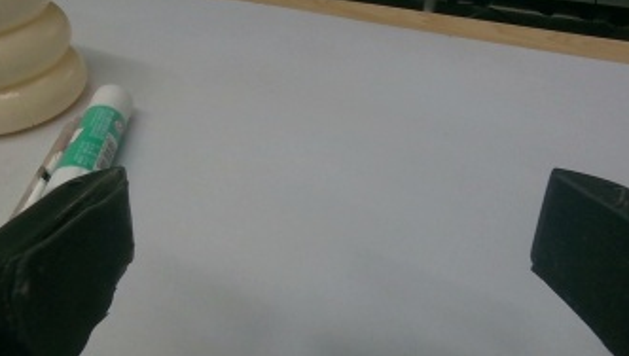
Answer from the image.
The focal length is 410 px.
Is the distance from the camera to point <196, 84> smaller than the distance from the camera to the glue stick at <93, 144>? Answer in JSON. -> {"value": false}
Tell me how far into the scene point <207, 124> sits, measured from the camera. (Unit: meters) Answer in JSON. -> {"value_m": 0.272}
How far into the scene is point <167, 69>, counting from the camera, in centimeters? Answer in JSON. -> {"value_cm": 32.7}
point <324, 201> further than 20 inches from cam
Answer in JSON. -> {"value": false}
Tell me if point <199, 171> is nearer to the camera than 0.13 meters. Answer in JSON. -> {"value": false}
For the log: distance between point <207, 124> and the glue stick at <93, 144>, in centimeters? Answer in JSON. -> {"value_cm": 7.5}
